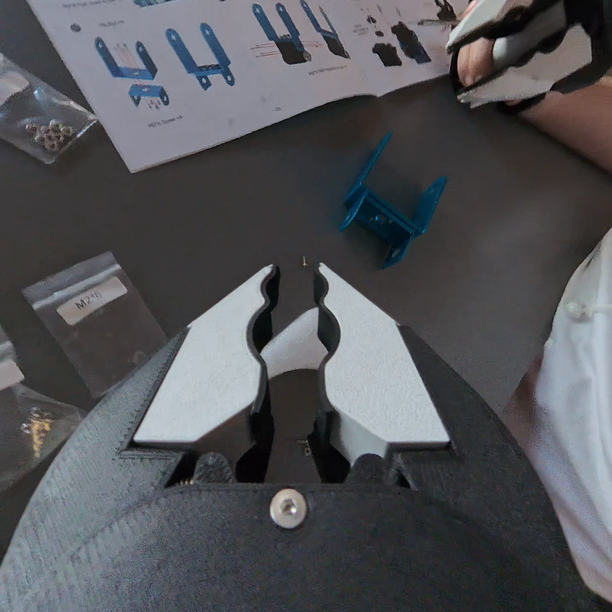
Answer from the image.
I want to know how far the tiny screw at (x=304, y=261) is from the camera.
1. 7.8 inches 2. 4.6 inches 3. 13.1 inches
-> 1
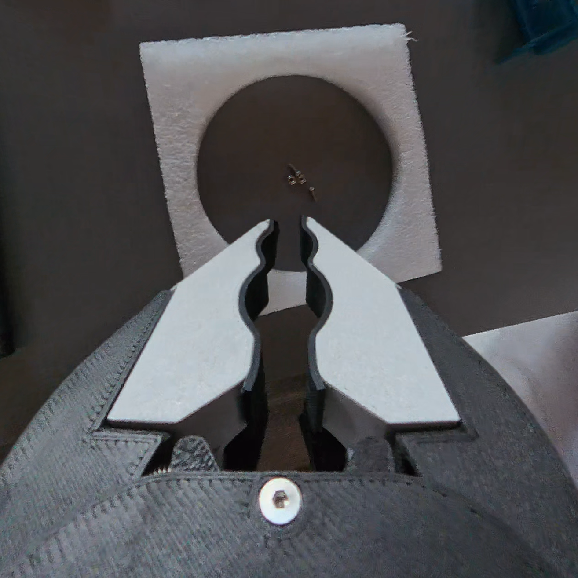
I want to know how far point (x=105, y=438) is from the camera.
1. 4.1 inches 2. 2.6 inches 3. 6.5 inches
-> 2
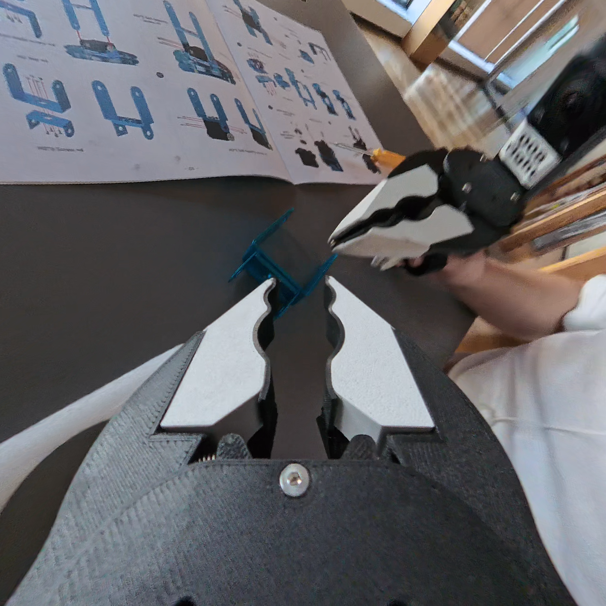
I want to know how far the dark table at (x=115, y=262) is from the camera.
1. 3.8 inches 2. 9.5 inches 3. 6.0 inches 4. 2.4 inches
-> 3
